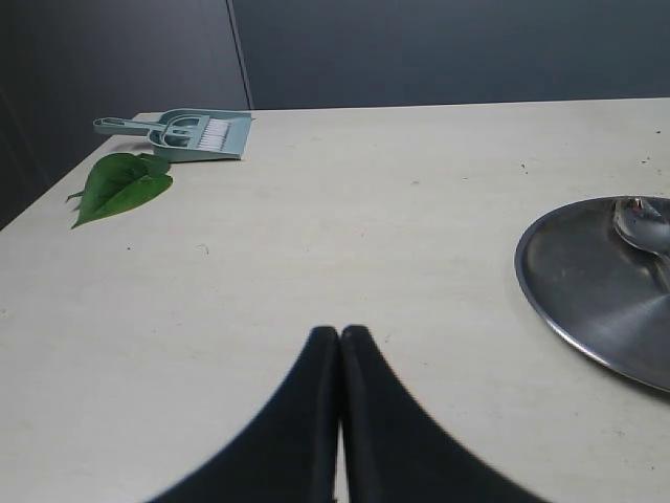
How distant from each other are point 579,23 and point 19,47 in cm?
109.2

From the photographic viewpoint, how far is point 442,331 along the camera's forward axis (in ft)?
1.151

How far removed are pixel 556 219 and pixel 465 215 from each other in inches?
2.94

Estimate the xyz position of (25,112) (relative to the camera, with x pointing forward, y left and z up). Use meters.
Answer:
(1.201, 0.709, 0.266)

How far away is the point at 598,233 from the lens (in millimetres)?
407

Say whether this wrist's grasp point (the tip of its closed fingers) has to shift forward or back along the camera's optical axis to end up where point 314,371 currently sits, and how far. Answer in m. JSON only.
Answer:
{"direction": "back", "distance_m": 0.027}

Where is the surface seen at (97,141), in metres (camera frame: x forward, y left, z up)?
(1.211, 0.548, 0.201)

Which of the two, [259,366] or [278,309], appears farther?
[278,309]

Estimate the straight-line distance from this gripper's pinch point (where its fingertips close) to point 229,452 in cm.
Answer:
5.3

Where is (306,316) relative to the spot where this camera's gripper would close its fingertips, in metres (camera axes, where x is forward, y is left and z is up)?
(0.253, 0.021, -0.032)

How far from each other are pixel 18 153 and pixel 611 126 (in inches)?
50.86

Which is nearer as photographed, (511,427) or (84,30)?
(511,427)

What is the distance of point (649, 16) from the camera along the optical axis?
2.688 ft

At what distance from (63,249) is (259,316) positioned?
21.5 cm

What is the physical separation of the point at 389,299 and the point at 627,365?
15.3 cm

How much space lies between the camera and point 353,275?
405 millimetres

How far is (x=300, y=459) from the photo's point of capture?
0.067 metres

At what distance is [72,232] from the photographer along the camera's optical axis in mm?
493

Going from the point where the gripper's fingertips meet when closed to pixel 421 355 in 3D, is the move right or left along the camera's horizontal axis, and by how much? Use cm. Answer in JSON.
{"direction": "right", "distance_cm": 5.6}

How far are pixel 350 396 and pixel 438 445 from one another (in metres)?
0.020

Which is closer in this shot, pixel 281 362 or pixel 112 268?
pixel 281 362

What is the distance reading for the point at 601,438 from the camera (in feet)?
0.921

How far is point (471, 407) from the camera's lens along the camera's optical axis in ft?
0.991

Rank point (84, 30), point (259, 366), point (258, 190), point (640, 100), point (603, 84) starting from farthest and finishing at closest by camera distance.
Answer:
point (84, 30), point (603, 84), point (640, 100), point (258, 190), point (259, 366)

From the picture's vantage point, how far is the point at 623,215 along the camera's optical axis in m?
0.403

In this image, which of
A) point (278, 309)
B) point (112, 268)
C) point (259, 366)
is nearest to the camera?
point (259, 366)

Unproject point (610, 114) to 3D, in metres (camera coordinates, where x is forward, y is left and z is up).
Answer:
(0.592, -0.316, 0.129)
